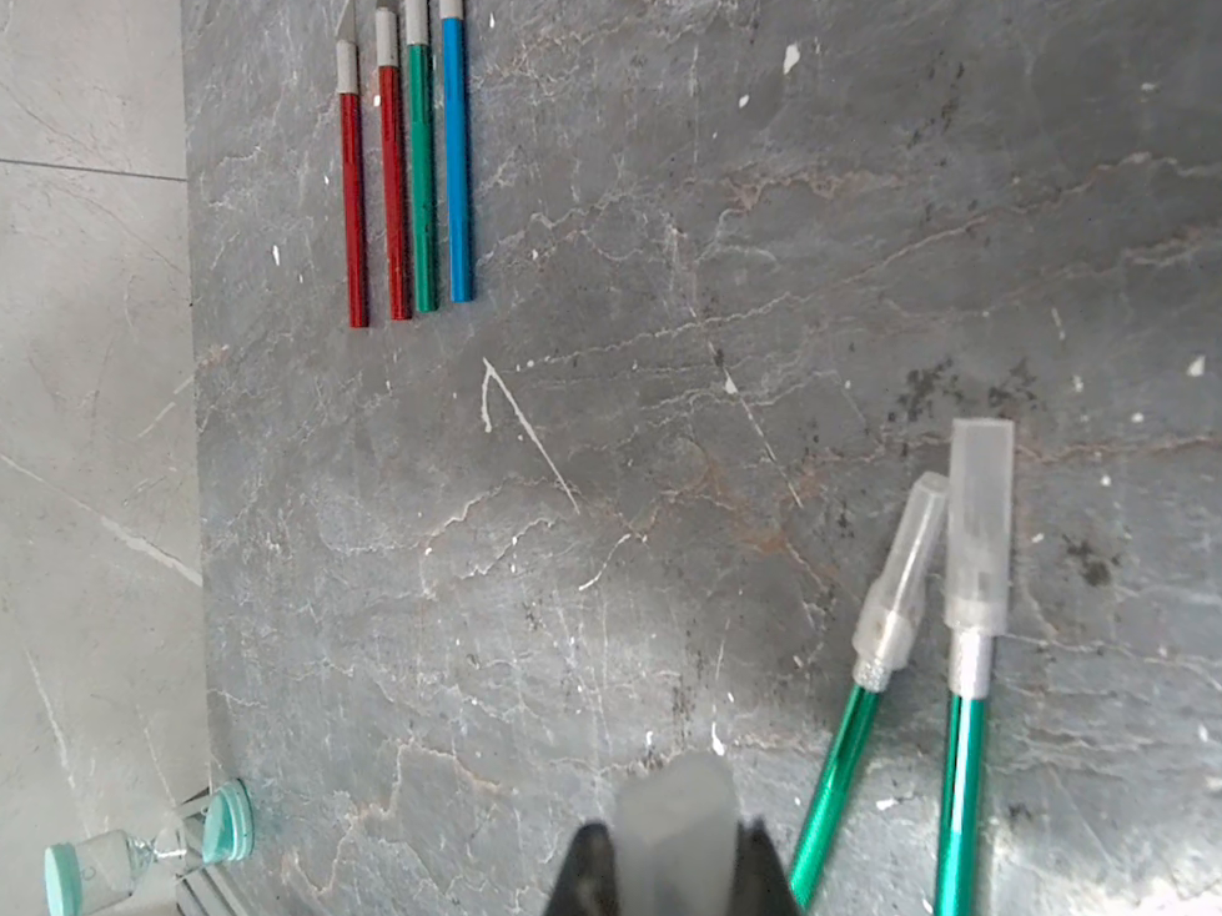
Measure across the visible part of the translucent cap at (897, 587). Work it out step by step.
Physical size ≈ 4.9 cm
Endpoints: (868, 689), (931, 474)
Apparent size = √((931 − 868)² + (689 − 474)²) = 224 px
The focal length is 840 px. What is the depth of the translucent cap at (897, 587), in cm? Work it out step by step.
Depth = focal length × physical size ÷ apparent size = 840 × 4.9 ÷ 224 = 18.4 cm
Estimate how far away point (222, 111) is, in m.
0.481
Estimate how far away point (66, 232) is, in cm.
56.1
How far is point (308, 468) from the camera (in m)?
0.422
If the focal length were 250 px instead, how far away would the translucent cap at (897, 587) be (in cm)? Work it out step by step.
Depth = focal length × physical size ÷ apparent size = 250 × 4.9 ÷ 224 = 5.5 cm
